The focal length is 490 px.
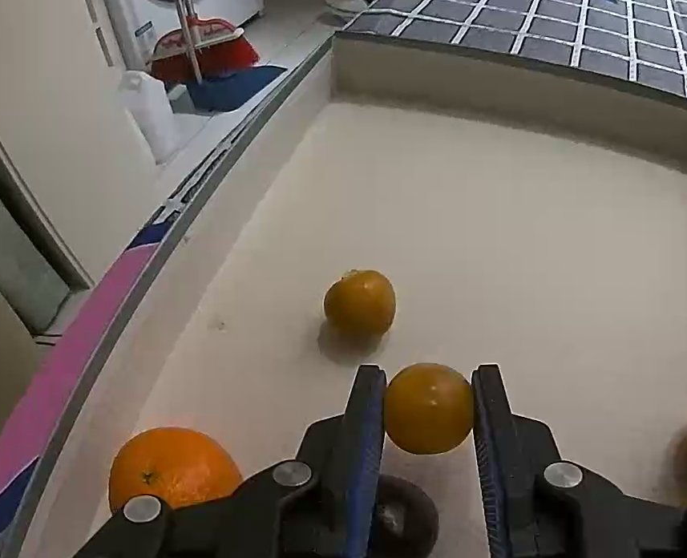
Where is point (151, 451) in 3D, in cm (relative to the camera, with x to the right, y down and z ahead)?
(-5.1, 4.4, 11.6)

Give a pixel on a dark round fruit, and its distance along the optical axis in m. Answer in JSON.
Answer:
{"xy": [401, 521], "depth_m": 0.109}

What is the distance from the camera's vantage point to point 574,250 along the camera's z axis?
17.7 centimetres

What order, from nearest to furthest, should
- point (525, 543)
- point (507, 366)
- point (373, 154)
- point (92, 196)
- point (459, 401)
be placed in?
point (525, 543) → point (459, 401) → point (507, 366) → point (373, 154) → point (92, 196)

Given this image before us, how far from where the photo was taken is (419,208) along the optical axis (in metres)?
0.20

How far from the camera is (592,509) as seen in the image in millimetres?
64

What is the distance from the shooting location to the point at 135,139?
92.7cm

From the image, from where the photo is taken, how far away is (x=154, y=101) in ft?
3.37

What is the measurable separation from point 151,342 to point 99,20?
1.22m

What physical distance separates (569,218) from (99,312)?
0.20 m

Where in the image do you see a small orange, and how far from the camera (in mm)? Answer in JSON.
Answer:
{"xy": [430, 415], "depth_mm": 108}

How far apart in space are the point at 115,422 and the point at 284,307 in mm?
72

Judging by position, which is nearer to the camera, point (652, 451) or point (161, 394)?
point (652, 451)

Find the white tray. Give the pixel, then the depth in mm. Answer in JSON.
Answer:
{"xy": [504, 203], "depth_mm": 194}

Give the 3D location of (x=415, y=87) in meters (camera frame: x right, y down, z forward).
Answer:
(0.035, -0.097, 0.236)

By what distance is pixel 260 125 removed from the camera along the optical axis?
0.639ft

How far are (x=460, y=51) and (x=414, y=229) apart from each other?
0.323 ft

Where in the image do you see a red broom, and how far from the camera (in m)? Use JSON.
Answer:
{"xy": [200, 42], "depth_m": 1.068}

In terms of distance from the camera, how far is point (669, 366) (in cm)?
14.2

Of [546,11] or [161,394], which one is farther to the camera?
[546,11]

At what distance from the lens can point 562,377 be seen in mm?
147

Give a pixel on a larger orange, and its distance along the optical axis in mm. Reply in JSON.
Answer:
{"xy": [174, 467], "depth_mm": 114}
